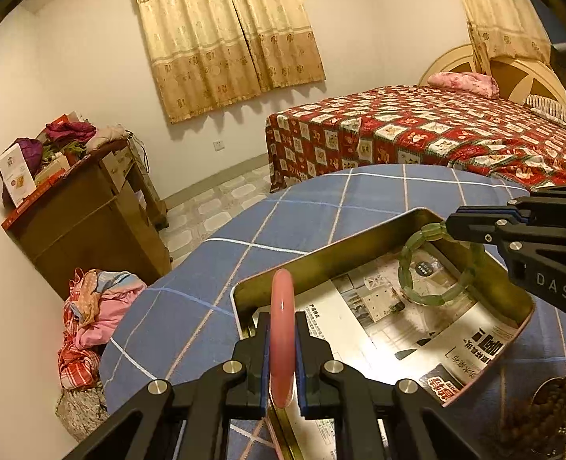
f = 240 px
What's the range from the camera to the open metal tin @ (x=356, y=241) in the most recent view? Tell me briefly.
About 0.208m.

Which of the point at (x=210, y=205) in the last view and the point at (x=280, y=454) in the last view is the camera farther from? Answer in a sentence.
The point at (x=210, y=205) in the last view, it's more distant.

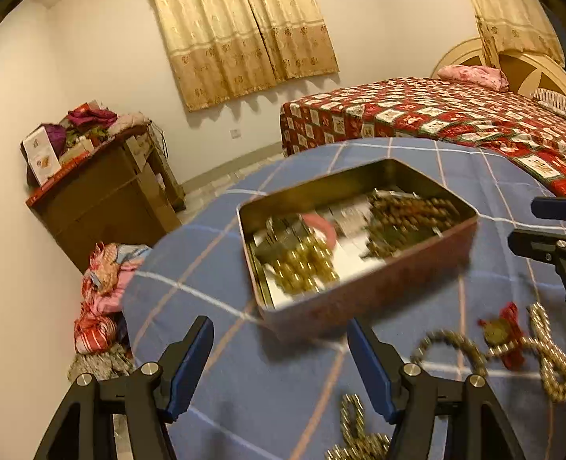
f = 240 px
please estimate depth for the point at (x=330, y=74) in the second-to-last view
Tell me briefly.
Close to 2.131m.

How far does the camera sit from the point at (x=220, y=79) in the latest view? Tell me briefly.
Roughly 1.777m from the viewpoint.

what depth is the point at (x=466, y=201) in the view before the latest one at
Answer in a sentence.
The point at (x=466, y=201) in the view before the latest one sits about 0.271m away.

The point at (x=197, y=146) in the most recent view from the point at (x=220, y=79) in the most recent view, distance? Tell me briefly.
About 0.662m, straight-line.

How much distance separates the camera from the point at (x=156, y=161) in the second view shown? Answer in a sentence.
It's 1.634m away.

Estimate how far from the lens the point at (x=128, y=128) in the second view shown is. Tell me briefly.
Approximately 1.150m.

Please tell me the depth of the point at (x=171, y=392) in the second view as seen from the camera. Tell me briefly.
Roughly 0.059m.

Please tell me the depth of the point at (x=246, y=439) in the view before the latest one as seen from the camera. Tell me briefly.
Depth: 0.119m.

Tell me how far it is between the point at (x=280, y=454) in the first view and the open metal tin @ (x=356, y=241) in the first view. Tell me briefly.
roughly 0.174m

